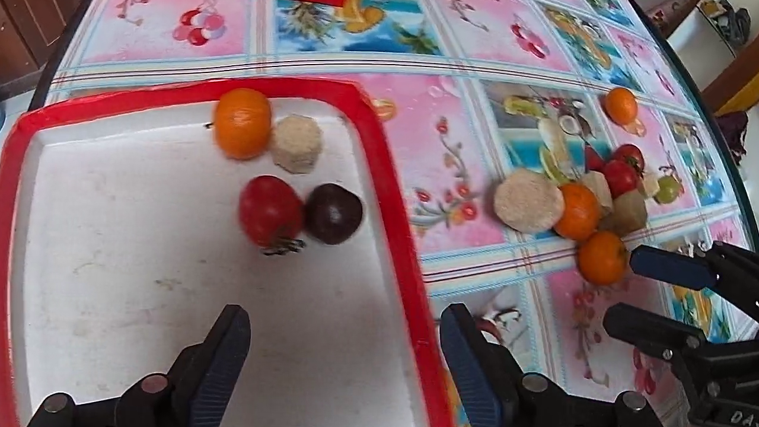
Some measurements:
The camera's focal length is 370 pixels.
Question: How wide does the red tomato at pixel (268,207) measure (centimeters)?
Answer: Just about 2.8 centimeters.

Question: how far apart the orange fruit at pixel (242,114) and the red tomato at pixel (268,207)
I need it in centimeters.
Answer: About 4.8 centimeters apart.

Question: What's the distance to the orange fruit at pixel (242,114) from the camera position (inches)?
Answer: It's 6.5 inches away.

